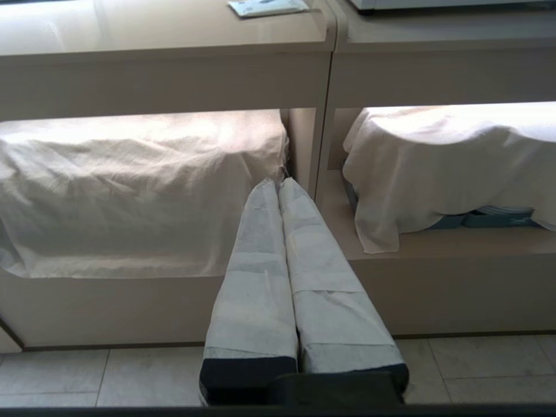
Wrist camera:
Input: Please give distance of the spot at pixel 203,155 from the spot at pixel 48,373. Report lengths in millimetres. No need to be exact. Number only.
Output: 841
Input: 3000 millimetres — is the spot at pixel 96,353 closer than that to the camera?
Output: yes
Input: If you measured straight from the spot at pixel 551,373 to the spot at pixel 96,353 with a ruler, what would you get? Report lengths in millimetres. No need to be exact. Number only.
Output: 1360
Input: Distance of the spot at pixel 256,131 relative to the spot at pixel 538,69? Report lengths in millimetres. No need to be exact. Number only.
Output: 532
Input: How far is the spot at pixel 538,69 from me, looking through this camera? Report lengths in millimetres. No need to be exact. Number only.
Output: 613
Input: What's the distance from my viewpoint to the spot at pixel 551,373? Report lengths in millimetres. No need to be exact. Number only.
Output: 1157
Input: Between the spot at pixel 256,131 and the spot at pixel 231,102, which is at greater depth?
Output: spot at pixel 256,131
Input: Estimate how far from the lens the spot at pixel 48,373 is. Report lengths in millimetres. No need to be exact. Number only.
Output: 1071
